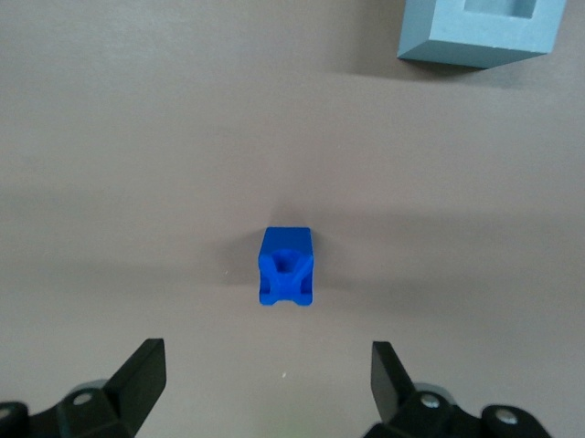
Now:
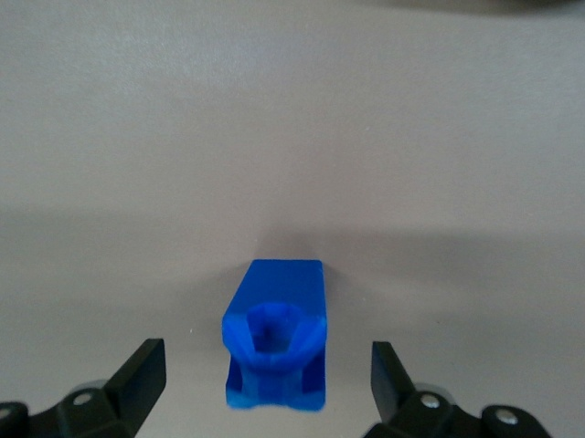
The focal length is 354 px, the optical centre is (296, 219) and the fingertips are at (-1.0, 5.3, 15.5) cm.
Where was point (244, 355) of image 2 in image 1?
[271, 274]
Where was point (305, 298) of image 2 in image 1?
[302, 247]
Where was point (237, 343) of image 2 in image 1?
[267, 268]
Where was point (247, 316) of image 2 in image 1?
[271, 255]
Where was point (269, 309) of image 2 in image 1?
[282, 253]
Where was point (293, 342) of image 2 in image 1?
[296, 268]
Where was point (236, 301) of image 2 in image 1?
[263, 248]
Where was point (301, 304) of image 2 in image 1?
[300, 250]
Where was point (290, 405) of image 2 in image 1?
[294, 300]
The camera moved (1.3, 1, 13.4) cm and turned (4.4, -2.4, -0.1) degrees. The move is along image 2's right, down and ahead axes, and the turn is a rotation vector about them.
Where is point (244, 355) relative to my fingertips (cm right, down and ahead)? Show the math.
Match in image 1: (271, 274)
Lens distortion: small
With the camera's turn undone = (271, 274) rotated by (-4.4, 2.4, 0.1) degrees = (285, 302)
Parallax in y = 302 - 355 = -53 px
Pixels from centre = 302 - 219 = 83 px
Depth = (focal length * move down - pixels from centre * move ahead) / parallax = (354 * 1 - 83 * 13.4) / (-53) = (354 - 1112.2) / (-53) = -758.2 / (-53) = 14.3 cm
Right of the camera = (x - centre x) * depth / focal length = (244 - 296) * 14.3 / 354 = -2.1 cm
Down from the camera = (y - centre y) * depth / focal length = (355 - 219) * 14.3 / 354 = 5.5 cm
From the fingertips = (right, down, depth) - fingertips = (-2.1, 5.5, 14.3) - (-1.0, 5.3, 15.5) = (-1.1, 0.2, -1.2) cm
Between the fingers? yes
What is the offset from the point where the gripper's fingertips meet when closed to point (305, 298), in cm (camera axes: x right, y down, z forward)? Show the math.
Match in image 1: (302, 247)
Lens distortion: small
With the camera's turn undone = (302, 247) rotated by (-4.4, 2.4, 0.1) degrees = (317, 275)
Parallax in y = 275 - 298 = -23 px
Pixels from centre = 275 - 219 = 56 px
Depth = (focal length * move down - pixels from centre * move ahead) / parallax = (354 * 1 - 56 * 13.4) / (-23) = (354 - 750.4) / (-23) = -396.4 / (-23) = 17.2 cm
Right of the camera = (x - centre x) * depth / focal length = (305 - 296) * 17.2 / 354 = 0.4 cm
Down from the camera = (y - centre y) * depth / focal length = (298 - 219) * 17.2 / 354 = 3.8 cm
From the fingertips = (right, down, depth) - fingertips = (0.4, 3.8, 17.2) - (-1.0, 5.3, 15.5) = (1.4, -1.5, 1.7) cm
Between the fingers? no
